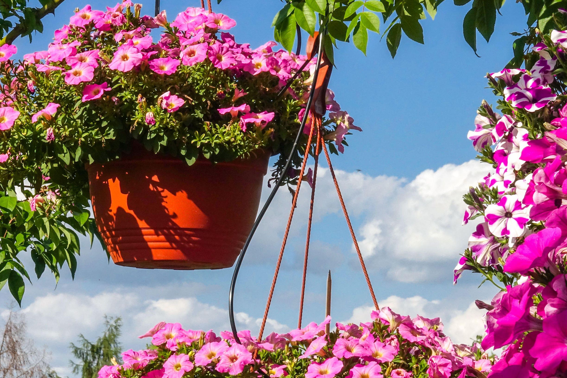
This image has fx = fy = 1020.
(1) What's the camera depth reading for the orange hanging rope located at (x=288, y=223)?
A: 2.78 meters
B: 0.70 meters
C: 1.39 meters
Solution: C
(2) What's the camera depth reading for the orange plastic pot located at (x=174, y=208)?
A: 1.55 meters
B: 0.45 meters
C: 0.68 meters
D: 1.02 meters
Solution: A
(3) What's the camera depth reading for the spot at (x=276, y=127)?
A: 0.36 meters
B: 1.56 meters
C: 0.75 meters
Solution: B
(4) What's the camera depth reading for the spot at (x=285, y=130)?
A: 1.55 meters
B: 2.48 meters
Solution: A
(5) What's the camera depth reading for the spot at (x=27, y=125)?
A: 1.10 meters
B: 0.53 meters
C: 1.58 meters
D: 0.76 meters
Solution: C
(6) What's the camera depth reading for the spot at (x=549, y=107)?
A: 2.90 meters
B: 1.35 meters
C: 6.24 meters
Solution: B
(7) Roughly how far is the orange hanging rope located at (x=288, y=223) from the orange plastic pot located at (x=174, y=208) in the actual scene?
A: 0.48 meters
B: 0.23 meters
C: 0.11 meters
D: 0.05 meters
Solution: B
(8) In three-dimensional space, how far apart are the spot at (x=27, y=125) and the spot at (x=285, y=130)?
A: 0.40 meters
B: 0.88 meters
Solution: A
